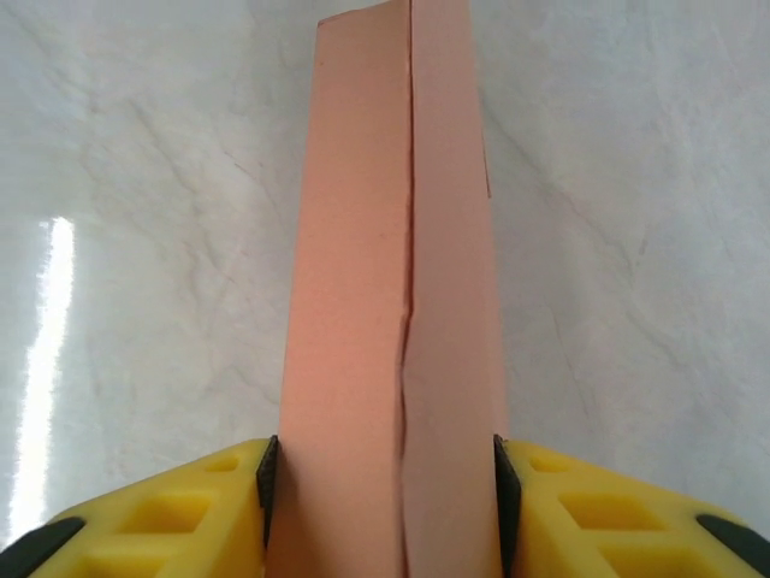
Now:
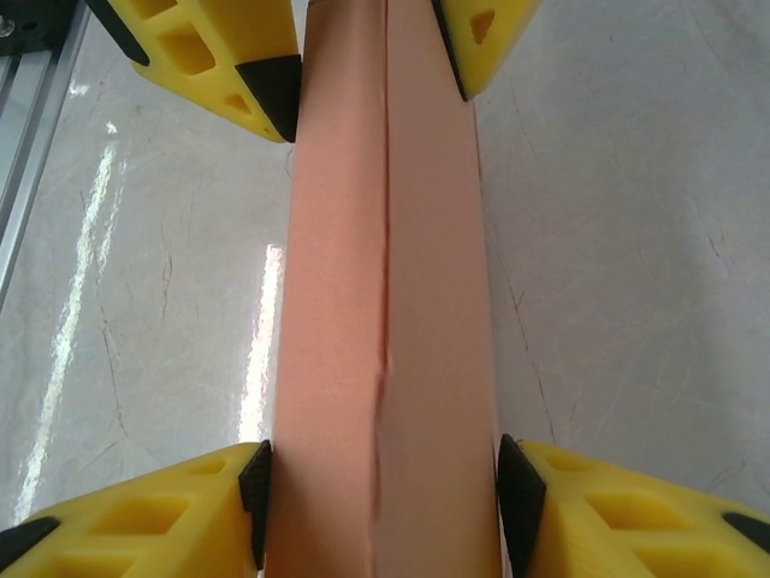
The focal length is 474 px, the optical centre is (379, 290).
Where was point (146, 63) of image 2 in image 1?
out of view
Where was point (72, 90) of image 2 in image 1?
out of view
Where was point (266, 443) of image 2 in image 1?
on the gripper
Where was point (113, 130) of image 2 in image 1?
out of view
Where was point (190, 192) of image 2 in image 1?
out of view
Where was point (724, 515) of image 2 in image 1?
on the gripper
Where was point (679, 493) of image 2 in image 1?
on the gripper
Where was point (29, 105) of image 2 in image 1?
out of view
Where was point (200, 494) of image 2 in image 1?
on the gripper
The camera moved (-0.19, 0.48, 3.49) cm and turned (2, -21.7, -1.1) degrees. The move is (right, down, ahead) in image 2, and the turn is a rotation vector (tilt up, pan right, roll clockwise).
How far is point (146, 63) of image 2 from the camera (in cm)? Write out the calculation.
In image 1: out of view, so can't triangulate
Depth by eye: about 10.7 cm
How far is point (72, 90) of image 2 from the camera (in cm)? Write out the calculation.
In image 1: out of view, so can't triangulate
Depth by eye: about 28.7 cm
